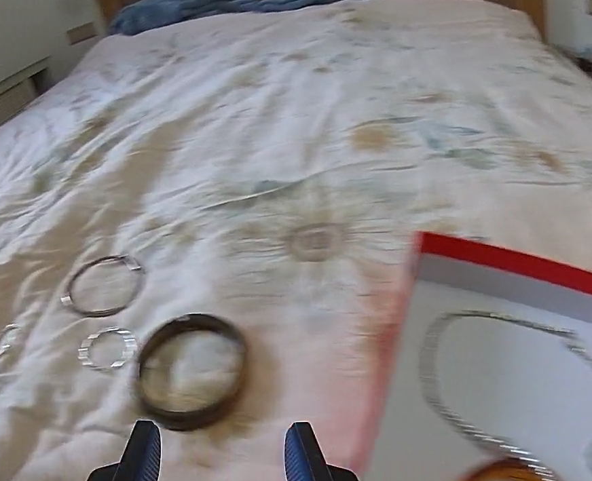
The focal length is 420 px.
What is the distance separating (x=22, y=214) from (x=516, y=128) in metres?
0.629

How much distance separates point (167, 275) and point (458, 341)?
0.216m

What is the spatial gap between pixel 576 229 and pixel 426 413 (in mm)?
219

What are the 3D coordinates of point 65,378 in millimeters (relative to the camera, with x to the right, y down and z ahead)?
(-157, 91, 244)

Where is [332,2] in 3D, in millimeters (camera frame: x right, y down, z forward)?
(143, -753, 1164)

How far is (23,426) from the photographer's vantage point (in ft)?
0.697

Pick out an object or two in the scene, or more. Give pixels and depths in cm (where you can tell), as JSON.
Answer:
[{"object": "red box", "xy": [551, 272], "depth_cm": 22.2}, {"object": "silver chain", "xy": [430, 370]}, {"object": "dark tortoiseshell bangle", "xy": [145, 389]}, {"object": "large metal bangle", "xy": [70, 292]}]

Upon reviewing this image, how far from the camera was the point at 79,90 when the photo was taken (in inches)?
41.33

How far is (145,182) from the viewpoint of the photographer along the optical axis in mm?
441

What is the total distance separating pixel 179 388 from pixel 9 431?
129 millimetres

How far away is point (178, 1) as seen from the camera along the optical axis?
1247mm

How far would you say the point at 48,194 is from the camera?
475 millimetres

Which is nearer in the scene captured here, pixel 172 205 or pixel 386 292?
pixel 386 292

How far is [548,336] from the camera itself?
22.3cm

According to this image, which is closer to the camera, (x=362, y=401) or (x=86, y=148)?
(x=362, y=401)

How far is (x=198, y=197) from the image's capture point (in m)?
0.384

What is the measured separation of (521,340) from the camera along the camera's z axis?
0.223m

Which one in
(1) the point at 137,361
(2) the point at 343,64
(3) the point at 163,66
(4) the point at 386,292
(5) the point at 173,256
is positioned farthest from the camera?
(3) the point at 163,66
